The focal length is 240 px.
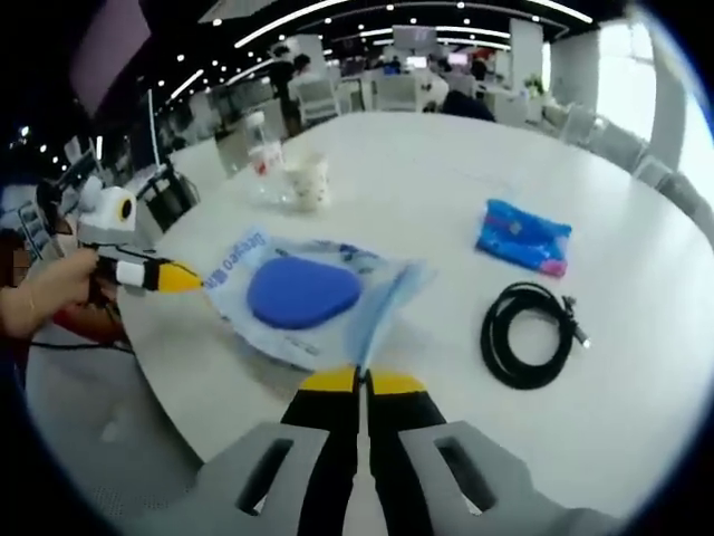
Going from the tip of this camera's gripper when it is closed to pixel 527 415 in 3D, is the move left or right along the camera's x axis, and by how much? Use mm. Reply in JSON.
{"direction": "right", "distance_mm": 130}

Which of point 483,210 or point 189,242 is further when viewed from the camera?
point 189,242

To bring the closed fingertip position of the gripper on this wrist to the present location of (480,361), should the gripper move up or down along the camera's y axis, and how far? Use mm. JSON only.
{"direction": "down", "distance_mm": 32}

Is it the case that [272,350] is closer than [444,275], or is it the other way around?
[272,350]

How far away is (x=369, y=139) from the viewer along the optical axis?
633 mm

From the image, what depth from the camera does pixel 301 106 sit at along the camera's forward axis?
226.7cm

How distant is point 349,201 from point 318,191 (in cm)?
5.7

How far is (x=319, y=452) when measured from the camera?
4.8 cm

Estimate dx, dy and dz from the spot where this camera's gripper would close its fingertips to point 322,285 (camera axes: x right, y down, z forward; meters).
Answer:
(-0.043, -0.038, 0.066)

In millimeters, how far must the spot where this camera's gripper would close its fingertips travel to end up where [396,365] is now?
77

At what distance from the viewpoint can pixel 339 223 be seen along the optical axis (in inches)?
13.73

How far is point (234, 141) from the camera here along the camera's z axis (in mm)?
3779

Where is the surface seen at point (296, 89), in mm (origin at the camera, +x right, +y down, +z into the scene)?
(-743, -1969, 2077)

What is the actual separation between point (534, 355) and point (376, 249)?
22.3 cm

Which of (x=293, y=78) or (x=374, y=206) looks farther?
(x=293, y=78)

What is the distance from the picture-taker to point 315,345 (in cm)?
16.6

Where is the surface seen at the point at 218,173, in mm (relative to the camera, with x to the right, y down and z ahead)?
(-1247, -783, 1675)

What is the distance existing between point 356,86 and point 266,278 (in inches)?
145.67

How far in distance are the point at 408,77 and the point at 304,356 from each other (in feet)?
8.162

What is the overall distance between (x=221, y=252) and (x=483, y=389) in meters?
0.405

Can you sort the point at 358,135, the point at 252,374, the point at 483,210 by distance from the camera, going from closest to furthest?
the point at 252,374
the point at 483,210
the point at 358,135

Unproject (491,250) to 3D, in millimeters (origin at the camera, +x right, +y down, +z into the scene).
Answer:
(161, -17, 264)

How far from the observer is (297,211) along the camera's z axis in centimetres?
39.3

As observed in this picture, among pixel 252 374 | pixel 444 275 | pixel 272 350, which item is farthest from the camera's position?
pixel 444 275

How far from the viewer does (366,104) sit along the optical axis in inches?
116.62

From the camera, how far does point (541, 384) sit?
0.483 ft

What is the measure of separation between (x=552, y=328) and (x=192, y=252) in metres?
0.559
